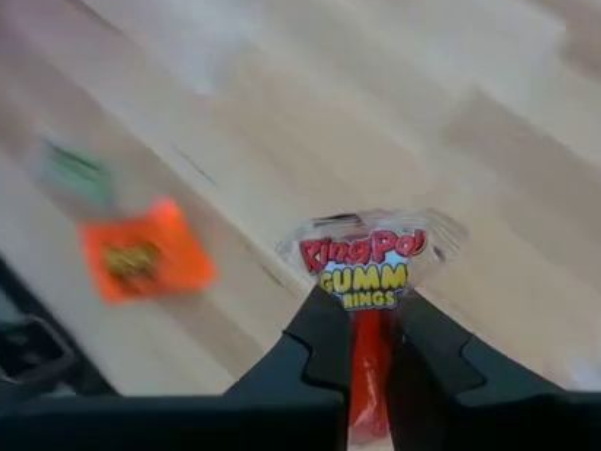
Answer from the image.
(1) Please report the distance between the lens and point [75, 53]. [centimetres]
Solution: Looking through the camera, point [75, 53] is about 32.6 centimetres away.
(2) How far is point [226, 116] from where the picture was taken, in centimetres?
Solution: From the viewpoint of this photo, point [226, 116] is 27.7 centimetres away.
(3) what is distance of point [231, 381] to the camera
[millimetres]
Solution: Measured from the camera, point [231, 381] is 279 millimetres away.
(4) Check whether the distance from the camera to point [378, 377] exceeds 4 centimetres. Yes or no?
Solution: yes
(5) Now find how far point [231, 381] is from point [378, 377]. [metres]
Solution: Measured in 3D, the distance from point [378, 377] to point [231, 381] is 0.207 metres.
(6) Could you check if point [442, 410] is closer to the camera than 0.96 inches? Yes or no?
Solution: no
